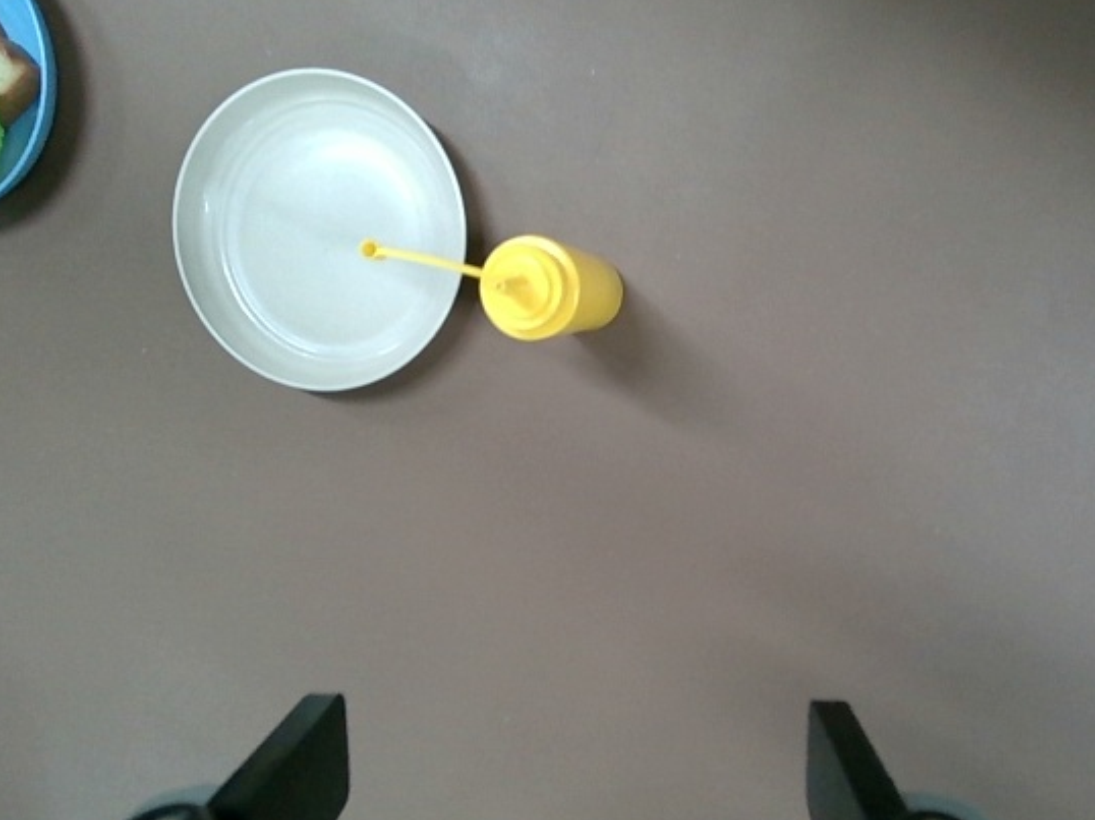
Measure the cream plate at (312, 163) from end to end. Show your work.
Physical span: about 19.8 cm
Edge pixels: (319, 70), (319, 389)
Span in the image = 389 - 70 = 319 px
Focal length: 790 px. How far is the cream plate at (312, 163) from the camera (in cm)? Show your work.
Distance from the camera = focal length * physical span / span in the image = 790 * 19.8 / 319 = 49.0 cm
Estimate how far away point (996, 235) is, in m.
0.462
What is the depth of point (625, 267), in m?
0.495
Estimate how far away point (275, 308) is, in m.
0.523
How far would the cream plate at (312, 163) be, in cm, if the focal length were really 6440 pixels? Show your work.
Distance from the camera = focal length * physical span / span in the image = 6440 * 19.8 / 319 = 399.7 cm
